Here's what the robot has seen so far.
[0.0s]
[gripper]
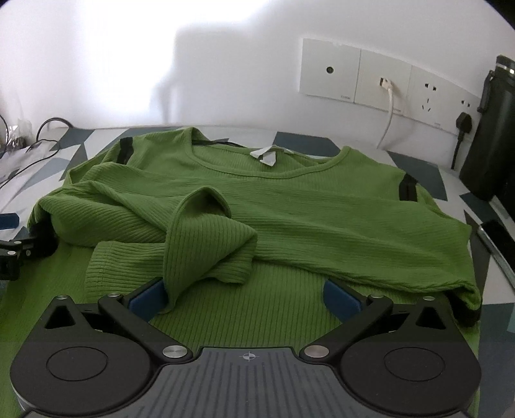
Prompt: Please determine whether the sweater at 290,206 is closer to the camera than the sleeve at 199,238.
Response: no

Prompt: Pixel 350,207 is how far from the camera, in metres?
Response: 0.206 metres or so.

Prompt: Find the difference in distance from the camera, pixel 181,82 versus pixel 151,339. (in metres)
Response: Just about 0.268 metres.

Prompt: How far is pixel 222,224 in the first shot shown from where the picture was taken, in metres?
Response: Depth: 0.148 metres.

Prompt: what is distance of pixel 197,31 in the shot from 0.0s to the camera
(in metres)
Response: Approximately 0.267 metres.

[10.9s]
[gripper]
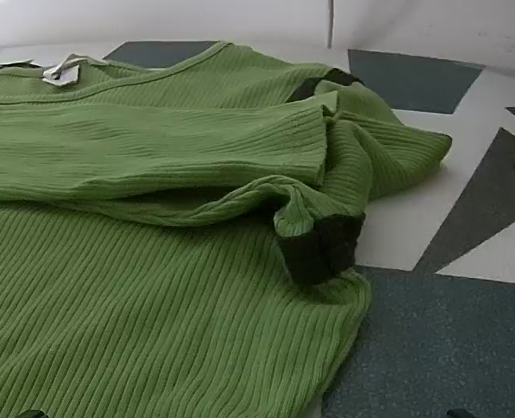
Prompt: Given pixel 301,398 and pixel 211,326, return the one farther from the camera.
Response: Pixel 211,326 is further.

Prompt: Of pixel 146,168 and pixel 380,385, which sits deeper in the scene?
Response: Pixel 146,168, I'd say.

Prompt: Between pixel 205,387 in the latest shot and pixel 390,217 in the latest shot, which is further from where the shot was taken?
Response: Pixel 390,217 in the latest shot.

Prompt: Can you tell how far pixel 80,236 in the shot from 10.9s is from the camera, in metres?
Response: About 0.221 metres from the camera.

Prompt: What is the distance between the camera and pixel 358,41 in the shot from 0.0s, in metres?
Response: I'd say 0.238 metres.

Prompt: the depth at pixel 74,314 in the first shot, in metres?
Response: I'd estimate 0.064 metres.

